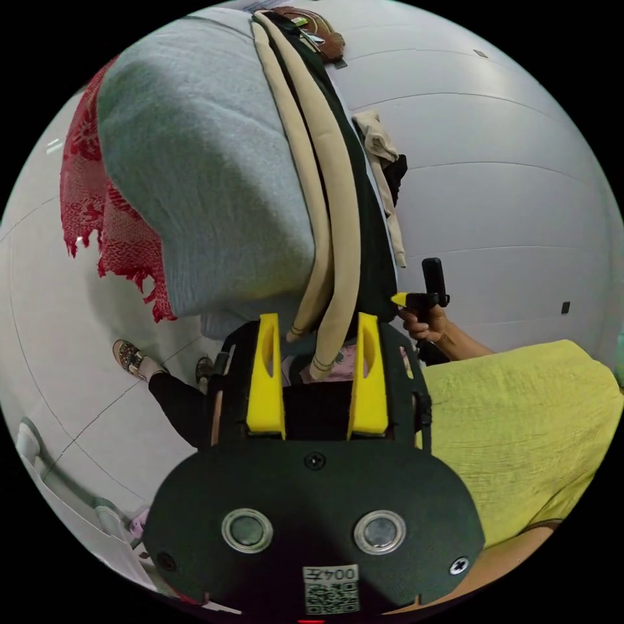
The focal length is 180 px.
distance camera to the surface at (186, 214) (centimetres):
10
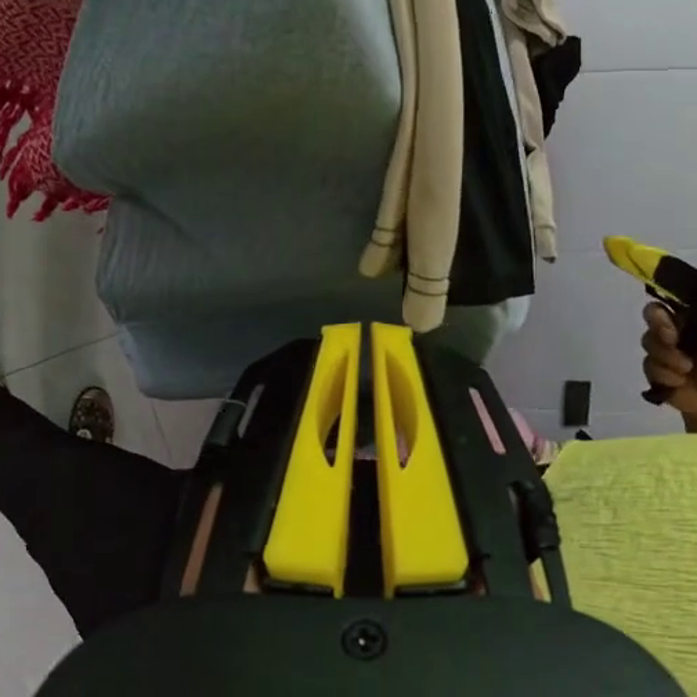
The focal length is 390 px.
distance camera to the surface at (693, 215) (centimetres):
88
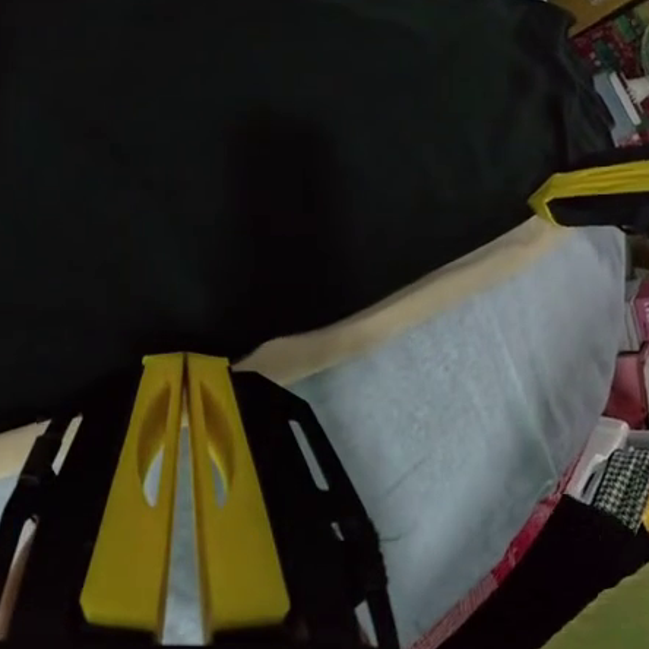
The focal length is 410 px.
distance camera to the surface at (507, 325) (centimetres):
27
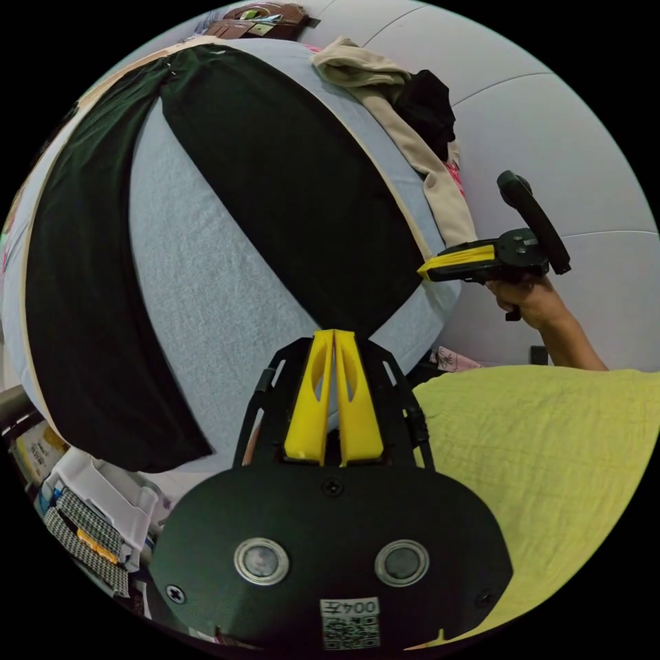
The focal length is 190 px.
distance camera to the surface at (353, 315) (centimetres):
30
